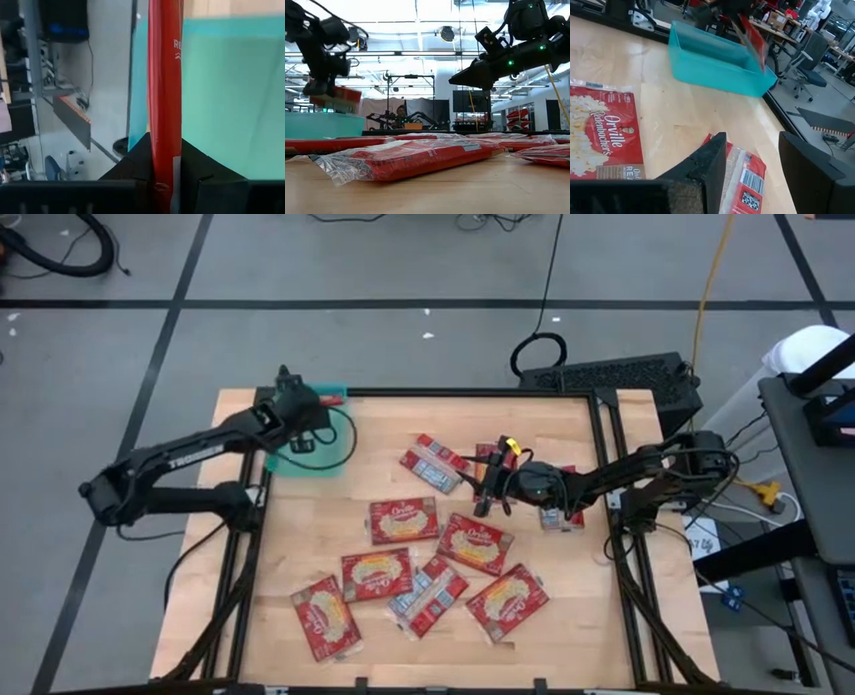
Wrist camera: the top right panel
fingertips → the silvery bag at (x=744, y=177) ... 7 inches.
